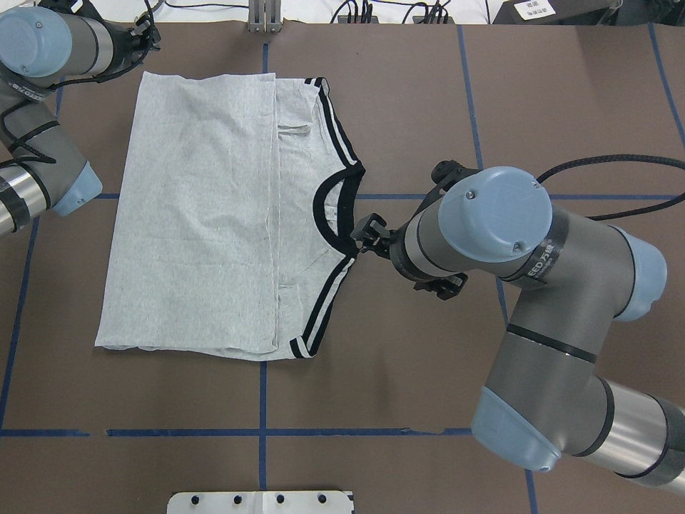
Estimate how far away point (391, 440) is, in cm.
75.7
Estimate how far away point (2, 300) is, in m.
0.82
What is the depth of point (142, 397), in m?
0.77
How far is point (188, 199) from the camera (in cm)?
88.7
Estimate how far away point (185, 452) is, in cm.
74.4
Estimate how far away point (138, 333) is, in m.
0.79
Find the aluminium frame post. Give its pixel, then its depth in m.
(263, 16), 0.992 m
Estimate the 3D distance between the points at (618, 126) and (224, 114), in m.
0.76
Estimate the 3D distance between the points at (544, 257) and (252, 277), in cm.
49.6
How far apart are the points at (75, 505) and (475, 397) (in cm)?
61.8
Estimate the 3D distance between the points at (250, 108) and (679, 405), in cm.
87.3
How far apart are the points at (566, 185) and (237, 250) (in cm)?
60.8
